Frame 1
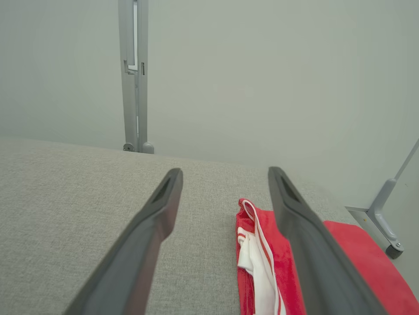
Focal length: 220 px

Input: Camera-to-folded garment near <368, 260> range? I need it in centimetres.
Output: approximately 24.3 cm
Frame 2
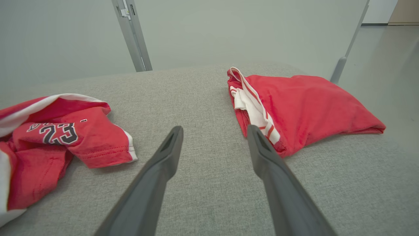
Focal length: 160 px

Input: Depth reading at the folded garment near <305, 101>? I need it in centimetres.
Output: approximately 23.1 cm
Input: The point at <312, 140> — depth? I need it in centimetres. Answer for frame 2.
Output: approximately 19.5 cm
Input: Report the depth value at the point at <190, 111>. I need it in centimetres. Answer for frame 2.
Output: approximately 26.1 cm
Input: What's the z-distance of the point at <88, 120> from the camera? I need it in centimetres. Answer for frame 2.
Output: approximately 18.8 cm
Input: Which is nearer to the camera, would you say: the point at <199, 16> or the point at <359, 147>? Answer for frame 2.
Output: the point at <359, 147>
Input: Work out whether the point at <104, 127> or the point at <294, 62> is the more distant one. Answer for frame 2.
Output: the point at <294, 62>
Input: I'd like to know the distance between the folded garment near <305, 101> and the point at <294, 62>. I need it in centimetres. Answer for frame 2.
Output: approximately 66.8 cm
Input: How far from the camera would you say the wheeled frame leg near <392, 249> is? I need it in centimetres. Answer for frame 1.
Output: approximately 74.4 cm
